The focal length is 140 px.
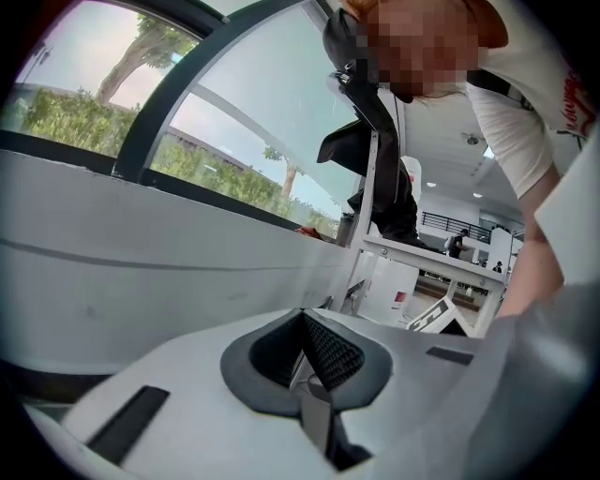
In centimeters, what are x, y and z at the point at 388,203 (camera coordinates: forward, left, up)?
(35.9, -24.9, 9.7)

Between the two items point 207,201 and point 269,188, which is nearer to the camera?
point 207,201

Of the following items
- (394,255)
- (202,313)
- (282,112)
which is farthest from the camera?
(282,112)

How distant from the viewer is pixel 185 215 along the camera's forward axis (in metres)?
0.151

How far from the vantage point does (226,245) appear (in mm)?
209

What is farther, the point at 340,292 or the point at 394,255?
the point at 340,292

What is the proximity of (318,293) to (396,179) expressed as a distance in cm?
48.2

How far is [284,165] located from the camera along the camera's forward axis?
0.714 m

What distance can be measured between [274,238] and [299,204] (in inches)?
25.36

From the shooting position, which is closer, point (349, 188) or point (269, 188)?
point (269, 188)

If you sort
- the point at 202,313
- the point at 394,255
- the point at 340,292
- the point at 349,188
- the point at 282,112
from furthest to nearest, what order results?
the point at 349,188
the point at 282,112
the point at 340,292
the point at 394,255
the point at 202,313

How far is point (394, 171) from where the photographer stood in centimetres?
32.3

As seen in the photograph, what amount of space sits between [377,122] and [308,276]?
523 millimetres

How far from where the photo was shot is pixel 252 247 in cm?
25.2

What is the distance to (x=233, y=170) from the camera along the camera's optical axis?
1.691 ft

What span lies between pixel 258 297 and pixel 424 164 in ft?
14.597

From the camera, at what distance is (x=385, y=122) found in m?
0.308

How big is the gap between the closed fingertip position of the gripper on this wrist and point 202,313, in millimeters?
205

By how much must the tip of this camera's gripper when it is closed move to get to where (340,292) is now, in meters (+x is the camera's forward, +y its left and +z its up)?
(0.267, -0.104, -0.102)

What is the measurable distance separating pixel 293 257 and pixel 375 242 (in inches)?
8.39

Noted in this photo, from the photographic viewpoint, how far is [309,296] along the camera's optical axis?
49.1 cm

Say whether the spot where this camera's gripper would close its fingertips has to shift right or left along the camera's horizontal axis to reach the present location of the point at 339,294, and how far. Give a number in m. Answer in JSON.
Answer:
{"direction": "right", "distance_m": 0.102}

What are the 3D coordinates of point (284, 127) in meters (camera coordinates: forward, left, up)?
(0.629, 0.086, 0.577)

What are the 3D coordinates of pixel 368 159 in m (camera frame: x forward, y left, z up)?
(0.372, -0.205, 0.237)

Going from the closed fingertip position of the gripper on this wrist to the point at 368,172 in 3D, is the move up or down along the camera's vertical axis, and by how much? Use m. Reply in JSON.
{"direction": "up", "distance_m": 0.249}

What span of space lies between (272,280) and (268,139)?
2.101ft

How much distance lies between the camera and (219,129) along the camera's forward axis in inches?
16.21
